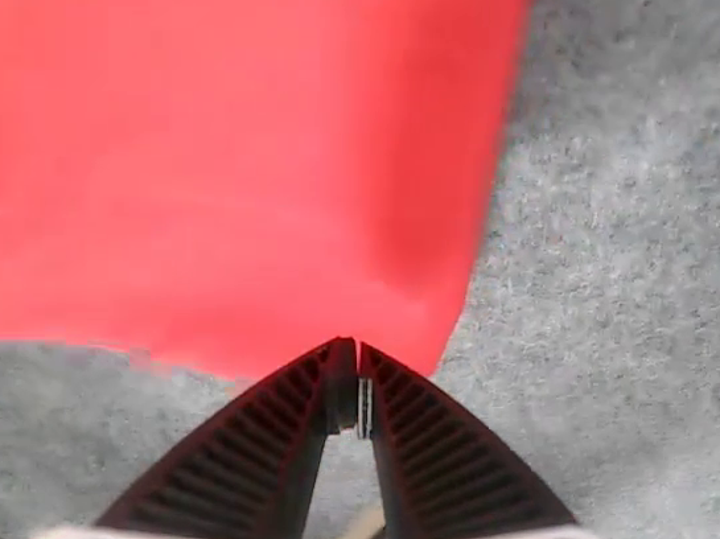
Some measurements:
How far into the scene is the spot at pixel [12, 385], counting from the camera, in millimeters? 203 mm.
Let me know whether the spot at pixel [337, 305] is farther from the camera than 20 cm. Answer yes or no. No.
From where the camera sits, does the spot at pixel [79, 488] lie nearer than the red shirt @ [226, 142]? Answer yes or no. No.
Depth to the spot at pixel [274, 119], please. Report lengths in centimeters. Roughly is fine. 15 cm.
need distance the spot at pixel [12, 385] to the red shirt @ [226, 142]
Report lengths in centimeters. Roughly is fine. 12 cm.
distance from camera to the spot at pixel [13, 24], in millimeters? 140 mm.
